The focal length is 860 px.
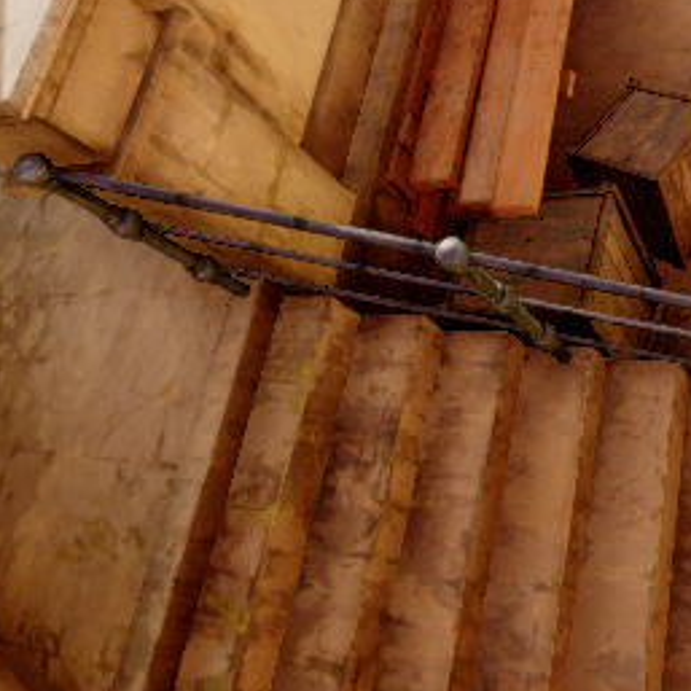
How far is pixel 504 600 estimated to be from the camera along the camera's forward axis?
3153 mm

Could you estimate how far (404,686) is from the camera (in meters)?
3.08

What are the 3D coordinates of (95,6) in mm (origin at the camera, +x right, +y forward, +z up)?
(-725, 2716, 1031)

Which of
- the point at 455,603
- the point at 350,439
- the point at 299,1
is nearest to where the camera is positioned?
the point at 455,603

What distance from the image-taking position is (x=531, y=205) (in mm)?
3474

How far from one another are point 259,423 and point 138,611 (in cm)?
74

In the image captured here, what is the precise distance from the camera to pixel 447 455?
3.29 metres

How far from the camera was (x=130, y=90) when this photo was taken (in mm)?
2824

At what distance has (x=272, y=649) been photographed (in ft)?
10.5

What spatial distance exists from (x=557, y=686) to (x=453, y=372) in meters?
1.20

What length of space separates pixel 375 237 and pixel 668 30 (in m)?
3.39

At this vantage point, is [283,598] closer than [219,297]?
Yes

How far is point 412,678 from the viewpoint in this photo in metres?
3.08

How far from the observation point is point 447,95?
3966mm

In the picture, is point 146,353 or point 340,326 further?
point 146,353

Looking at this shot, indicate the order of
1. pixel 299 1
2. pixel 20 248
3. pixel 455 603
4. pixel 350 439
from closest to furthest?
pixel 455 603 < pixel 350 439 < pixel 299 1 < pixel 20 248

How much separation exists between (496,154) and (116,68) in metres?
1.64

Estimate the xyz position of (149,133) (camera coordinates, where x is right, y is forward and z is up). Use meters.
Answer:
(-0.59, 2.82, 0.68)

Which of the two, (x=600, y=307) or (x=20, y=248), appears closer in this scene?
(x=600, y=307)

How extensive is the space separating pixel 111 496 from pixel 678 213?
9.13 feet

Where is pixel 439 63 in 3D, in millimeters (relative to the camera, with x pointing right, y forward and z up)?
(472, 4073, 1376)

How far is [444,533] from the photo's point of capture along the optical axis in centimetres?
319

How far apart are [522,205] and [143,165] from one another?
1.50 meters
